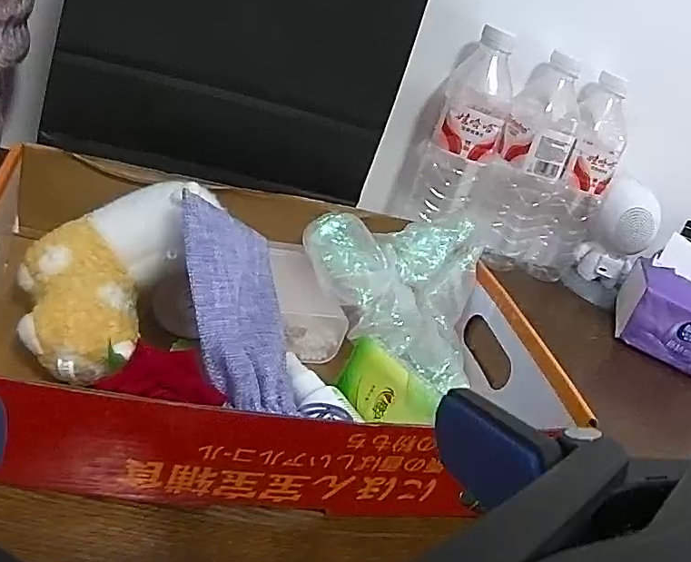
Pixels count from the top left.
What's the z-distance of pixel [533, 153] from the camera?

62.8 cm.

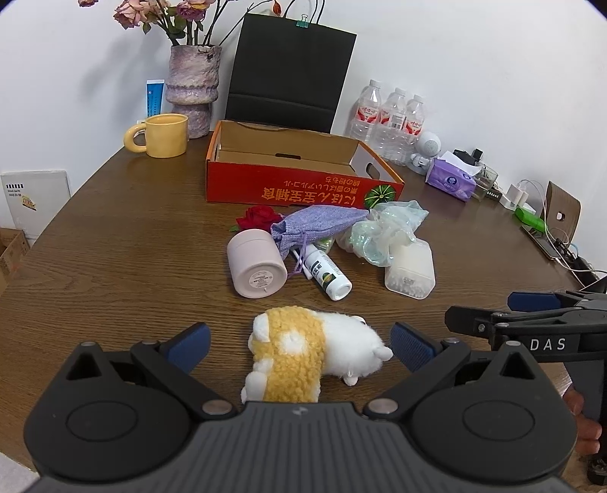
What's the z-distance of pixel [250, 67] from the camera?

51.8 cm.

